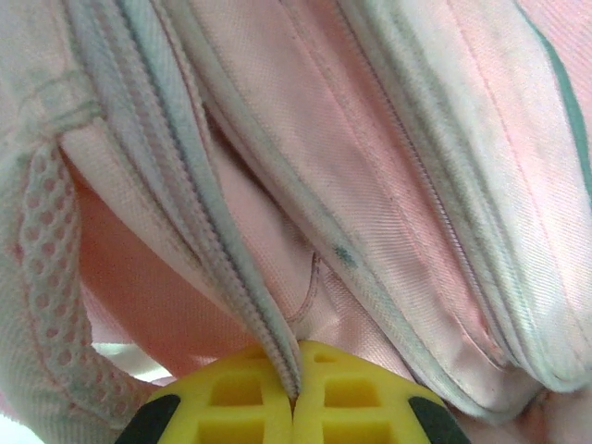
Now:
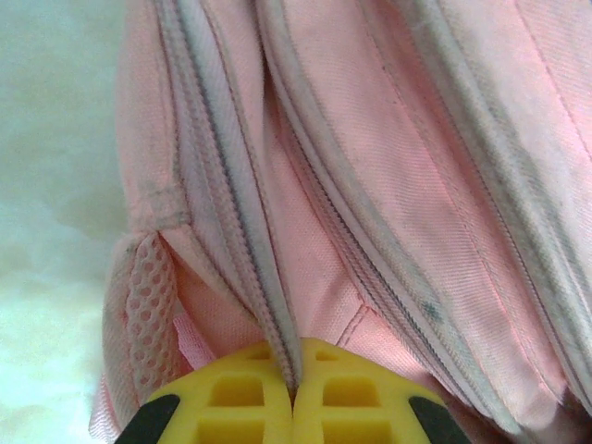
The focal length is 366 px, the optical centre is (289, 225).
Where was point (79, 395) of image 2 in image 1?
out of view
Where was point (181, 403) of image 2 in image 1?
on the gripper
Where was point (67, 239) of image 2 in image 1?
out of view
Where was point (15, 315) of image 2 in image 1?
out of view
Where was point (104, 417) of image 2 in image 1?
out of view
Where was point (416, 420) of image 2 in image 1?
on the gripper
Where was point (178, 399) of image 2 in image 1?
on the gripper
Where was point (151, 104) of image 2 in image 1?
out of view
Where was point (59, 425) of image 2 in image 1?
out of view
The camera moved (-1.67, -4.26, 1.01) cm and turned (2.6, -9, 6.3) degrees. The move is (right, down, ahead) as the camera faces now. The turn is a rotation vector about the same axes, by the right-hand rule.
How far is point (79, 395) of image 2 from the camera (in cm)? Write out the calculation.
Match in image 1: out of view, so can't triangulate
Depth by eye: about 12.5 cm
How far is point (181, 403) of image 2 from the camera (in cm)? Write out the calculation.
Match in image 1: it moves with the camera, so can't triangulate
Depth by eye: about 6.2 cm
